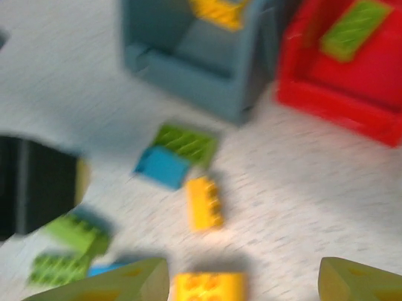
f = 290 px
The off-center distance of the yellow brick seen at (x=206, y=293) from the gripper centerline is 0.027 m to the left.
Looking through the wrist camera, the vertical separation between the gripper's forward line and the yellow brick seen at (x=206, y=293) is 0.124 m down.
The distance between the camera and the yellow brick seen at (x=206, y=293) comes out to 0.232 m.
